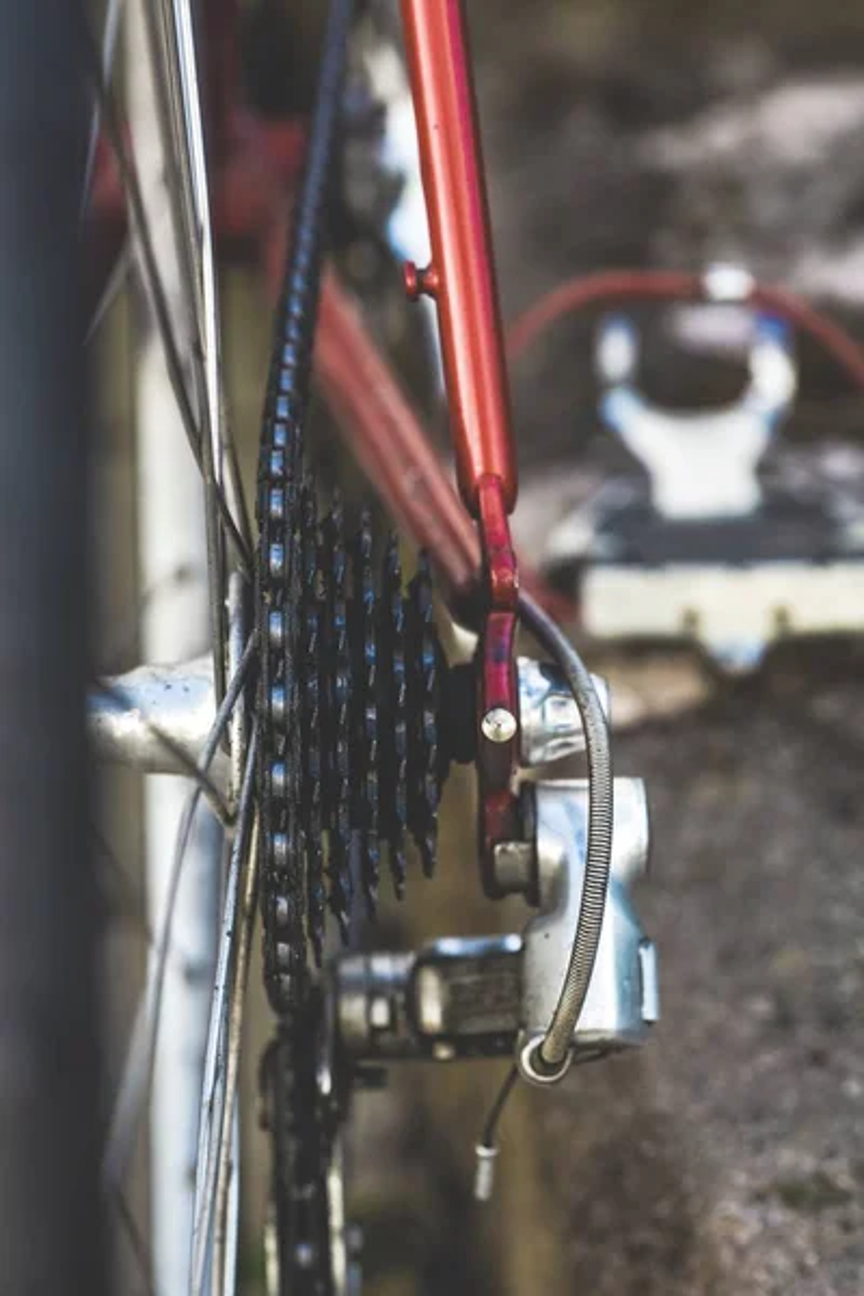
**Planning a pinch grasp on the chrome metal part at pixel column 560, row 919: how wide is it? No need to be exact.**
2 centimeters

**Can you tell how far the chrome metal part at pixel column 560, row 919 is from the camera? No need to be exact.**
50 centimeters

